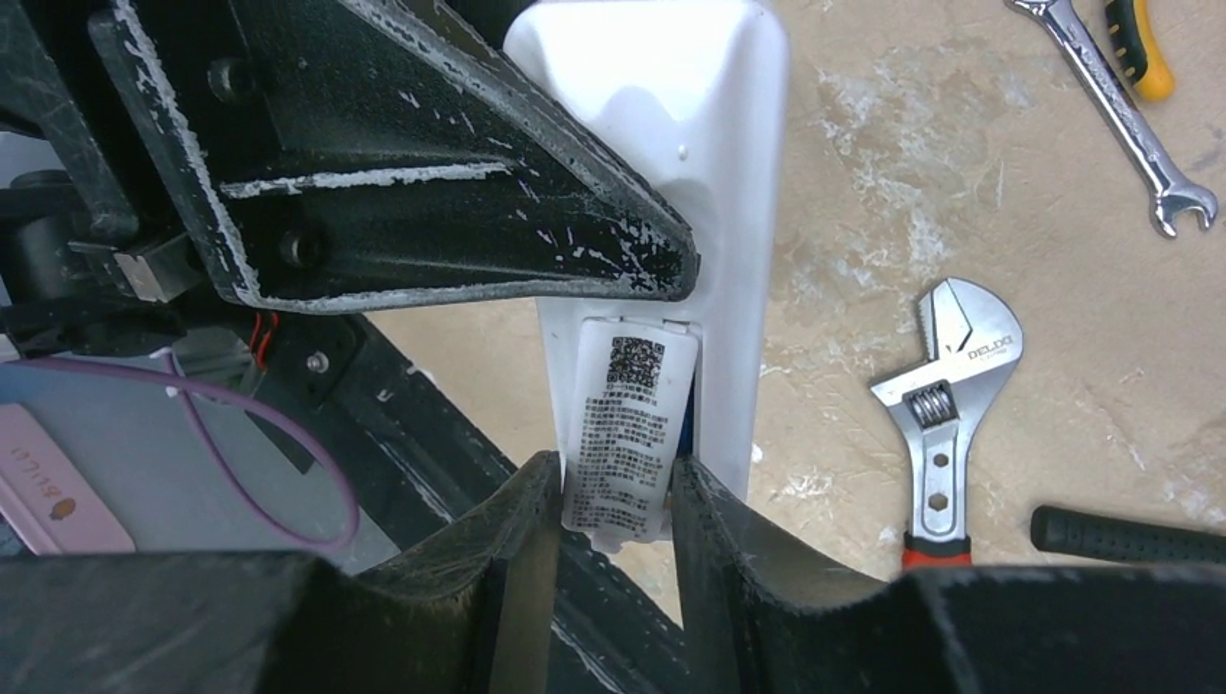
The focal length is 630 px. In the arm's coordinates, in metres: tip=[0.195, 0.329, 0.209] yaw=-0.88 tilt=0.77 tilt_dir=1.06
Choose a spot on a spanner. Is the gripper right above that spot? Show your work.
Spanner: at (1181, 195)
Going straight down, the gripper lands at: (616, 466)
Error right in the picture ≈ 0.180 m
Error up in the picture ≈ 0.080 m
Picture right, in the arm's axes = (cos(yaw), sin(yaw)) = (cos(-0.88), sin(-0.88)) = (0.637, -0.771)
Picture up, in the arm's axes = (-sin(yaw), cos(yaw)) = (0.771, 0.637)
Move = error right × picture right + error up × picture up = 0.180 × (0.637, -0.771) + 0.080 × (0.771, 0.637) = (0.176, -0.088) m
Goal = tip + move = (0.195, 0.329) + (0.176, -0.088) = (0.371, 0.241) m
Distance to move = √(0.176² + (-0.088)²) = 0.197 m
Lined up (within 0.02 m)? 0.197 ≥ 0.02, so no
